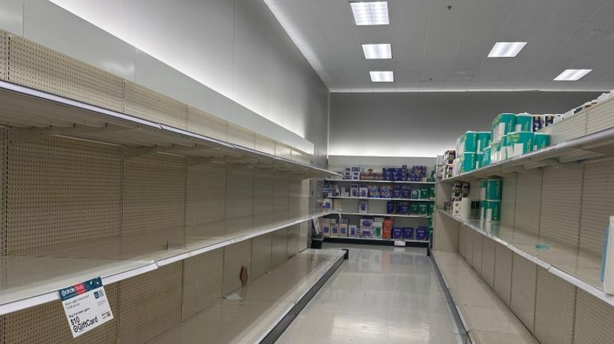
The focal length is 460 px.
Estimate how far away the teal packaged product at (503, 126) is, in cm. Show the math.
Edge pixels: (500, 113), (500, 140)
Real size: about 22.6 cm
Apparent size = 140 - 113 = 27 px
Distance from the camera = focal length * real size / apparent size = 460 * 22.6 / 27 = 385.0 cm
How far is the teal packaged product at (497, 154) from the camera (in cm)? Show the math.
Edge pixels: (496, 142), (497, 163)
Real size: about 18.3 cm
Apparent size = sqrt((497 - 496)^2 + (163 - 142)^2) = 21 px
Distance from the camera = focal length * real size / apparent size = 460 * 18.3 / 21 = 400.9 cm
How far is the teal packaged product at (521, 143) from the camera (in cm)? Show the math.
Edge pixels: (505, 145), (532, 145)
Real size: about 19.5 cm
Apparent size = 532 - 505 = 27 px
Distance from the camera = focal length * real size / apparent size = 460 * 19.5 / 27 = 332.2 cm
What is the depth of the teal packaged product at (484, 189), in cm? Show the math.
Edge pixels: (484, 179), (483, 201)
Real size: about 26.3 cm
Apparent size = sqrt((484 - 483)^2 + (201 - 179)^2) = 22 px
Distance from the camera = focal length * real size / apparent size = 460 * 26.3 / 22 = 549.9 cm
